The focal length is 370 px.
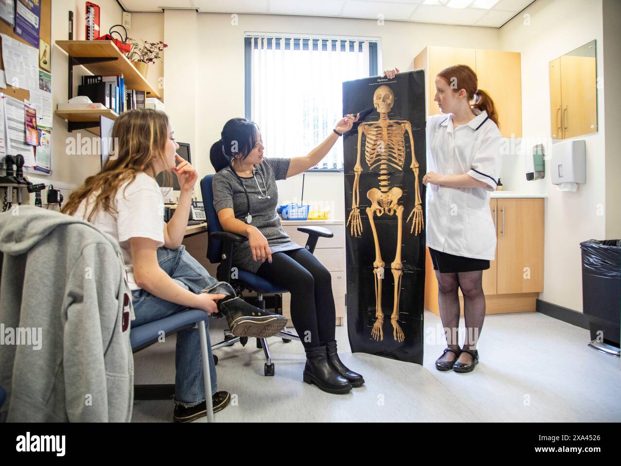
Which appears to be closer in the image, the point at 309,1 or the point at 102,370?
the point at 102,370

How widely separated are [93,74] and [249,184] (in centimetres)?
150

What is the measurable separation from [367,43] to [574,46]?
67.2 inches

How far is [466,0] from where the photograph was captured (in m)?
3.25

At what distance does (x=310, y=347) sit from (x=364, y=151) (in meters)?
1.13

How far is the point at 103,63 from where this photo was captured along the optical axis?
7.73ft

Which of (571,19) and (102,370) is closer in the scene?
(102,370)

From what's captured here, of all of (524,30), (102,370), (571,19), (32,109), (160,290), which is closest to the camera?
(102,370)

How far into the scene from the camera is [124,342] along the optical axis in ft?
2.98

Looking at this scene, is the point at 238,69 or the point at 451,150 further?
the point at 238,69

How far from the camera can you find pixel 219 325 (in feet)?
9.73

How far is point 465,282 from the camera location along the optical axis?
6.68 feet

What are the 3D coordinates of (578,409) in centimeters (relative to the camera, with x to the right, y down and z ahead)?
(117, 76, 160)

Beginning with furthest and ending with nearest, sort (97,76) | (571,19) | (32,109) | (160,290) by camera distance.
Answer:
(571,19), (97,76), (32,109), (160,290)

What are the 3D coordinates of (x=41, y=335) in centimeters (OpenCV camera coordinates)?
(-61, 23, 83)

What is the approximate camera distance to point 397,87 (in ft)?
6.73

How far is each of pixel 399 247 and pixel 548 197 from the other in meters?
1.90

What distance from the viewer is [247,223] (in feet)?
6.28

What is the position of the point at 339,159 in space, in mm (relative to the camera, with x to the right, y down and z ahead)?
(280, -717, 3584)

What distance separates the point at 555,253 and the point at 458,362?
1.68 metres

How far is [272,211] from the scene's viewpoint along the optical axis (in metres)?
2.05

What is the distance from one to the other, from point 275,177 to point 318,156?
0.29 m

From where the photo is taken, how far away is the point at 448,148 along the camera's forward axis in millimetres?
2056
